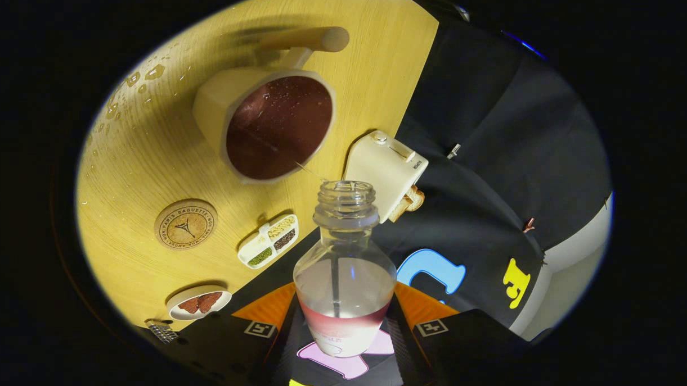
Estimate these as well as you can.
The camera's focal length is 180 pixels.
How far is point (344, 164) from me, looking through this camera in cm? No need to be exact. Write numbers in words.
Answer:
forty-six centimetres
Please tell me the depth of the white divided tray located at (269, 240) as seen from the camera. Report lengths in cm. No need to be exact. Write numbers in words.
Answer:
thirty-two centimetres
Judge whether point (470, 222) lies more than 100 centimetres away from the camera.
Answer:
no
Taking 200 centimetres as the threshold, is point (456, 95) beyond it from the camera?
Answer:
no
